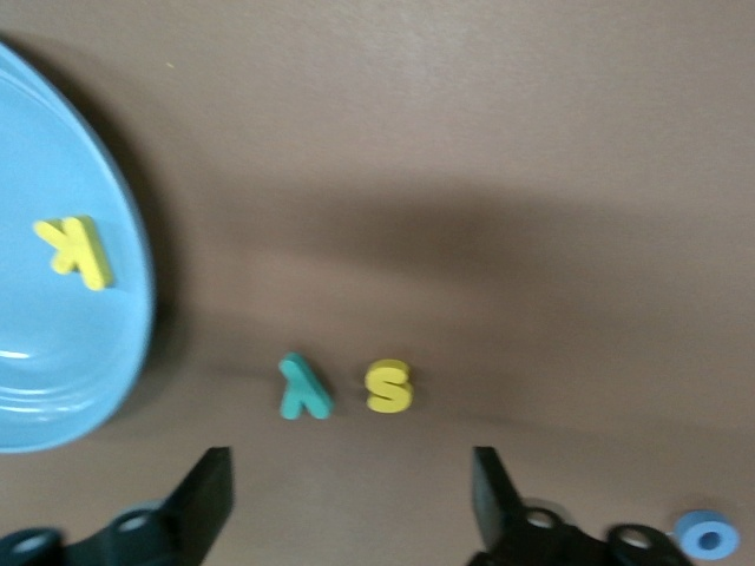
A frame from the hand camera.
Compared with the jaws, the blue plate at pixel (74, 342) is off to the left.
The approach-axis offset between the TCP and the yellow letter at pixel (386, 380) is 48 millimeters.
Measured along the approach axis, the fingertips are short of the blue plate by 58 millimeters.
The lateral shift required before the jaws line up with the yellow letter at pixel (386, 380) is 13 millimeters to the right.
